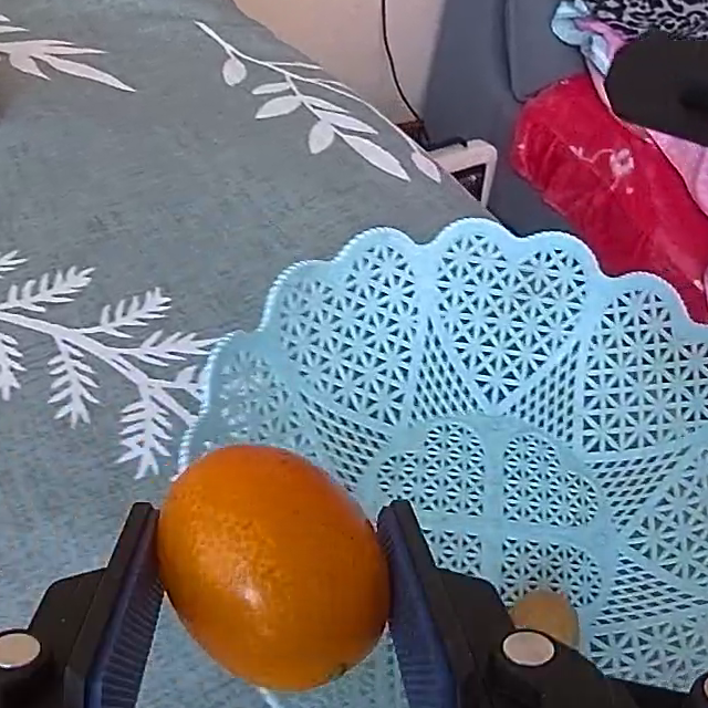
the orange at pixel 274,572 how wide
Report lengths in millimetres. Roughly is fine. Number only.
35
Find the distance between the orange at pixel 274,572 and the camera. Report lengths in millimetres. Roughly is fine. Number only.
101
